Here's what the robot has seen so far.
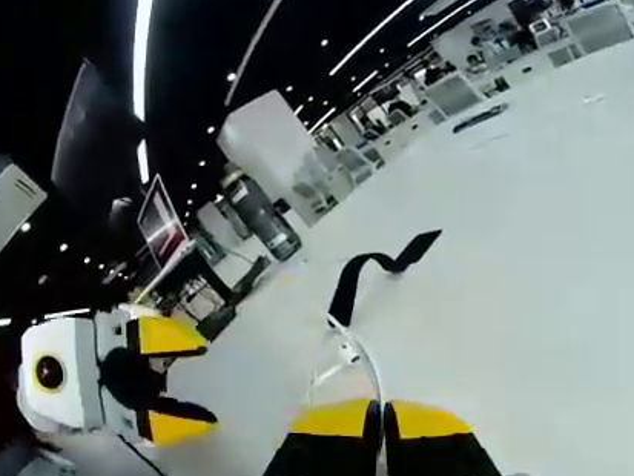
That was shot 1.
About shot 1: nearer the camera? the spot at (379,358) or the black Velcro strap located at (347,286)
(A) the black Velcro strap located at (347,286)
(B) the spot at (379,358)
(B) the spot at (379,358)
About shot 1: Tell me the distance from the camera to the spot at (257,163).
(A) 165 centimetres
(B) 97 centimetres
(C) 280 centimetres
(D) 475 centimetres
(D) 475 centimetres
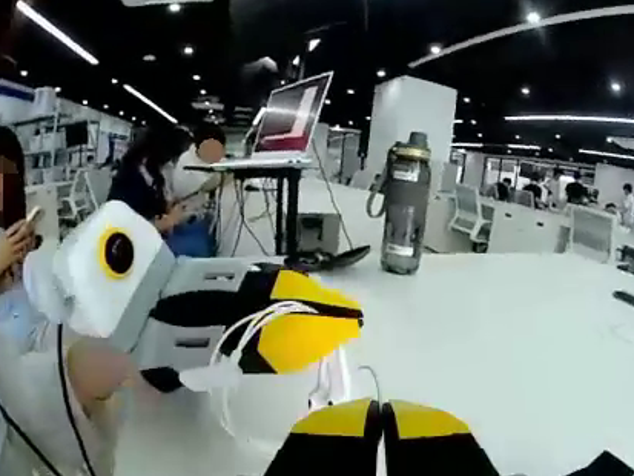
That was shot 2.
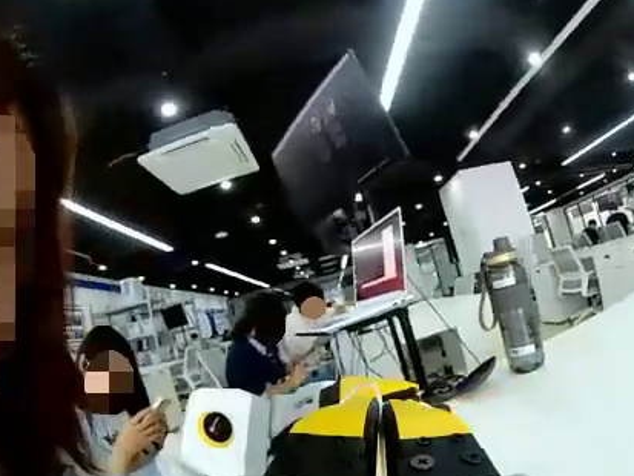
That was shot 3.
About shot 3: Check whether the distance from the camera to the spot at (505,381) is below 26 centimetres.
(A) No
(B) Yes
(A) No
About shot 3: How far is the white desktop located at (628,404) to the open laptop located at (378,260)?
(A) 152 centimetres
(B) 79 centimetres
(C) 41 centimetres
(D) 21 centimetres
(B) 79 centimetres
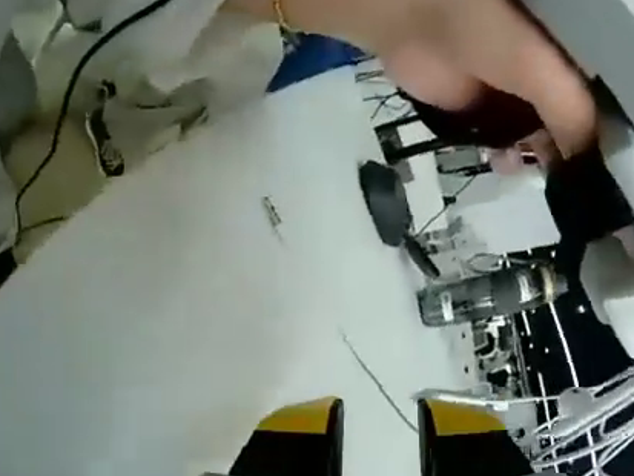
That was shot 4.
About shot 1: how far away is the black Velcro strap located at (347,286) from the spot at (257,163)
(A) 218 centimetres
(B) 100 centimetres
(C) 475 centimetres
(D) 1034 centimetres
(C) 475 centimetres
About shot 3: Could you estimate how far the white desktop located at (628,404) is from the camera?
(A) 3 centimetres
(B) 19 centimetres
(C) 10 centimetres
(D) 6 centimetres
(B) 19 centimetres
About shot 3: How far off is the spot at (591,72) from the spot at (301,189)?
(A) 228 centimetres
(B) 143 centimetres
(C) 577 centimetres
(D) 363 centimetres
(D) 363 centimetres
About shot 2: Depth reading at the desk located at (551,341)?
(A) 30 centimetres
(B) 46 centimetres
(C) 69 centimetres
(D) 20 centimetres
(A) 30 centimetres
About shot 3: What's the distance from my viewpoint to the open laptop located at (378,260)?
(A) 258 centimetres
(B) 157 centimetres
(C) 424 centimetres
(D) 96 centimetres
(D) 96 centimetres
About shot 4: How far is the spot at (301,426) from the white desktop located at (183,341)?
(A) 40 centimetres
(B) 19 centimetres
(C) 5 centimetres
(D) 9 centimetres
(C) 5 centimetres
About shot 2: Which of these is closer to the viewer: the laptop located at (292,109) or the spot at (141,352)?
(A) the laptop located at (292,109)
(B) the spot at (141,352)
(B) the spot at (141,352)
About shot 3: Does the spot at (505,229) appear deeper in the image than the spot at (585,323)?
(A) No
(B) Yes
(B) Yes
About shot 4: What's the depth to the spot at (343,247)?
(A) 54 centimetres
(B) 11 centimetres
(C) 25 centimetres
(C) 25 centimetres
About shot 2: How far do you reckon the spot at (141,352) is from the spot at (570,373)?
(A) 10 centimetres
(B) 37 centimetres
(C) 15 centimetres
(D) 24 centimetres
(B) 37 centimetres
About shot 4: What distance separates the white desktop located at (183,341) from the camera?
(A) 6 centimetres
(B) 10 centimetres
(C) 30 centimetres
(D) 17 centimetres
(B) 10 centimetres
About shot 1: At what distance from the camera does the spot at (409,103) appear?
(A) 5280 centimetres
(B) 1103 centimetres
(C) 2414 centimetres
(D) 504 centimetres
(D) 504 centimetres
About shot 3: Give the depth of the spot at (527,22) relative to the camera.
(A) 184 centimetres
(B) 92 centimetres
(A) 184 centimetres
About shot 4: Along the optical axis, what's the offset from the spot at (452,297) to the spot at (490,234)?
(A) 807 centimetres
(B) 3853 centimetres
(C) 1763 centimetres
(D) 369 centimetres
(D) 369 centimetres
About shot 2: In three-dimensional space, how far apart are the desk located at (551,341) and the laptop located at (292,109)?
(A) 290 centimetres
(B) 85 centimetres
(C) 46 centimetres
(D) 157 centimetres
(B) 85 centimetres
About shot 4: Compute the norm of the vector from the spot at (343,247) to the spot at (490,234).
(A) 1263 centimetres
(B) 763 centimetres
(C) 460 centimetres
(C) 460 centimetres
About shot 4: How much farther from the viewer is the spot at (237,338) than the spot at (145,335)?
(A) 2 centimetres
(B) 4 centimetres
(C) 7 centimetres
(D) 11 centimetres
(B) 4 centimetres
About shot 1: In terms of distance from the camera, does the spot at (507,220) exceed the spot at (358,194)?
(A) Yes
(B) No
(B) No
